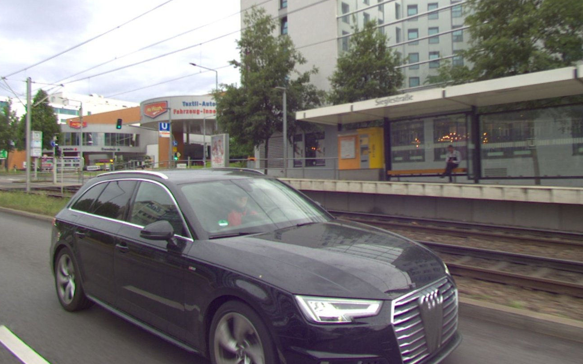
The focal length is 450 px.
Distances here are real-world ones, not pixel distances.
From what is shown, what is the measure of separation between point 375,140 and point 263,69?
27501 mm

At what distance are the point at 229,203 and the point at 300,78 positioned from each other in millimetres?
42028

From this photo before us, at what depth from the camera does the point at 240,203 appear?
5212 mm

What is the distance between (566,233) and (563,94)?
15.4 ft

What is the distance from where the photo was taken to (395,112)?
15.6 meters

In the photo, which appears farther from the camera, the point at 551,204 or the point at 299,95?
the point at 299,95

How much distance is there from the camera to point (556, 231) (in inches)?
394

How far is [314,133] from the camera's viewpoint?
47.2 metres

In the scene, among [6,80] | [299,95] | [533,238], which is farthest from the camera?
[299,95]

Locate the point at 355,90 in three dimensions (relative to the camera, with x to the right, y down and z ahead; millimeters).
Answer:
(4637, -6482, 31801)

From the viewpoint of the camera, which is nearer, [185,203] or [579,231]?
[185,203]

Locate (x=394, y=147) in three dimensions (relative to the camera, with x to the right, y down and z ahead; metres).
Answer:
(3.99, -1.28, 16.93)

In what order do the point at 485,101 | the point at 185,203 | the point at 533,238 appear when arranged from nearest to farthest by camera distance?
1. the point at 185,203
2. the point at 533,238
3. the point at 485,101

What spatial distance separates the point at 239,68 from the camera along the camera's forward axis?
43.5 meters

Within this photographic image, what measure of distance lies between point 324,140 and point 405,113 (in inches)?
1191

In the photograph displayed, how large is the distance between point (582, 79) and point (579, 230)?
372 centimetres

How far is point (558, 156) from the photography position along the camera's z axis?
3049 centimetres

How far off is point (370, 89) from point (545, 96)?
18136 millimetres

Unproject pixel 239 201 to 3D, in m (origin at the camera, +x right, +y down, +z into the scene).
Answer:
(-0.59, 0.21, 5.18)

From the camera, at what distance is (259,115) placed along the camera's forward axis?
36.5m

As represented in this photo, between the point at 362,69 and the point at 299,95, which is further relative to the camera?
the point at 299,95

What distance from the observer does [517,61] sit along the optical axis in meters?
23.0

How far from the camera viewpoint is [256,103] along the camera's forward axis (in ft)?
118
